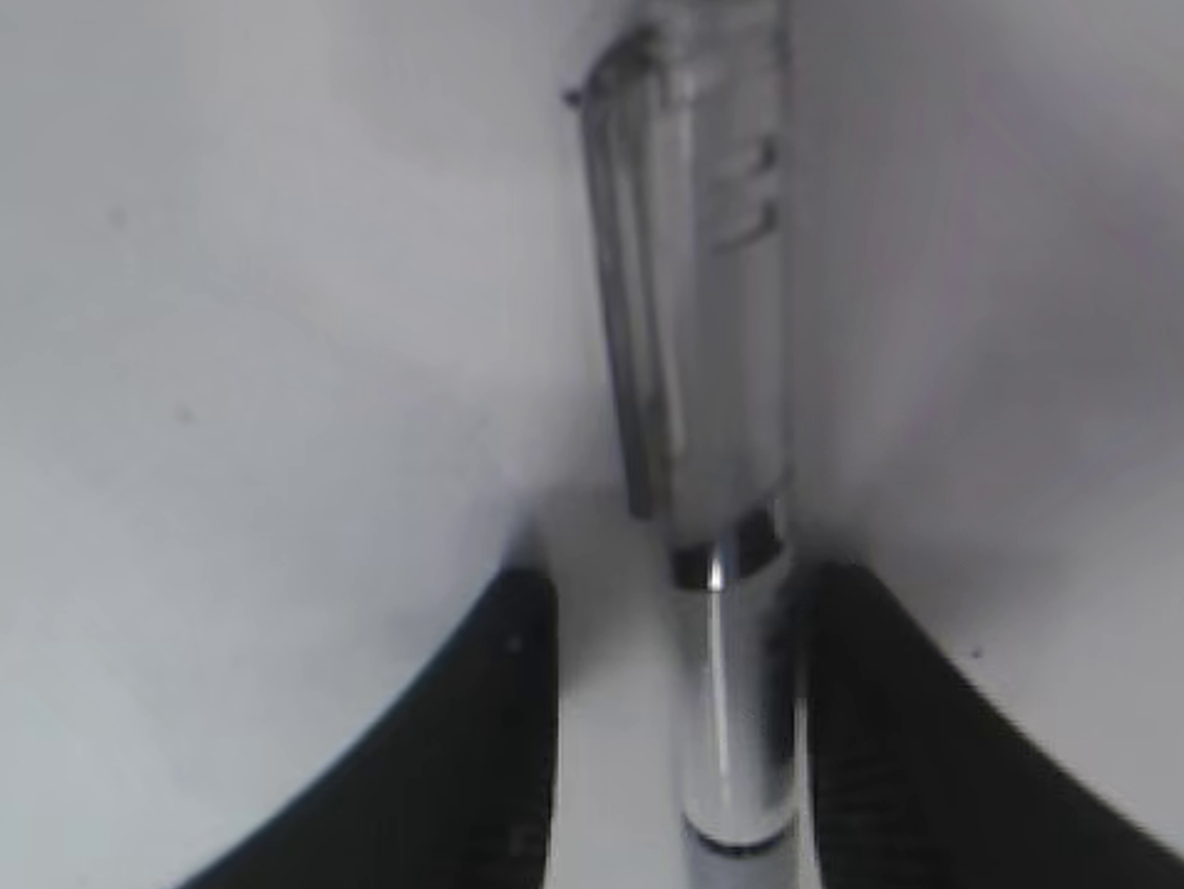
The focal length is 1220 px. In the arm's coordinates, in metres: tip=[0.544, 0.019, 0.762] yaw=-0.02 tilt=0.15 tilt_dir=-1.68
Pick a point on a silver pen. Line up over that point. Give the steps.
Silver pen: at (686, 100)
Where the gripper would land: (683, 661)
Offset right in the picture ≈ 0.000 m
Offset up in the picture ≈ 0.059 m
Picture right, in the arm's axes = (cos(yaw), sin(yaw)) = (cos(-0.02), sin(-0.02)) = (1.000, -0.020)
Picture up, in the arm's axes = (-sin(yaw), cos(yaw)) = (0.020, 1.000)
Move = offset right · picture right + offset up · picture up = 0.000 · (1.000, -0.020) + 0.059 · (0.020, 1.000) = (0.001, 0.059) m
Goal = tip + move = (0.544, 0.019) + (0.001, 0.059) = (0.545, 0.078) m
Length of the move = √(0.001² + 0.059²) = 0.059 m
Lined up before the move (within 0.02 m)? 0.059 ≥ 0.02, so no
